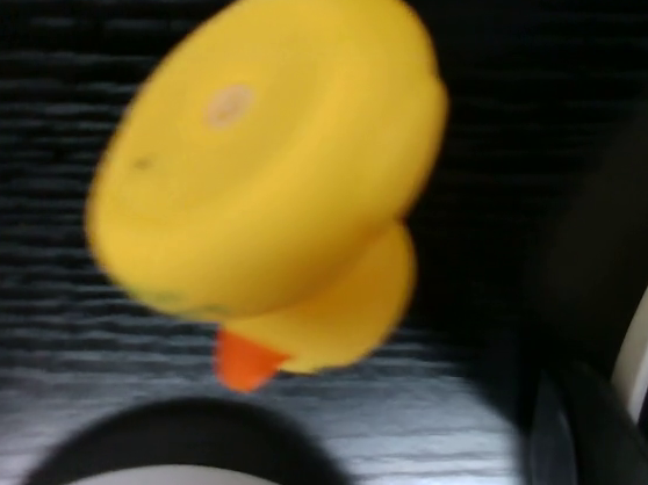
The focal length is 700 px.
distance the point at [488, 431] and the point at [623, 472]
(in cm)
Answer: 5.9
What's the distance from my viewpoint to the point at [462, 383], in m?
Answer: 0.133
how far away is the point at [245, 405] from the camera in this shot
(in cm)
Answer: 13.5
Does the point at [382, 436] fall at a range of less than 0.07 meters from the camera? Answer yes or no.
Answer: No.
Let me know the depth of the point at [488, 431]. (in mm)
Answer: 137
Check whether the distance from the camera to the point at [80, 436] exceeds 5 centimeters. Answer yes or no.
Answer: Yes.
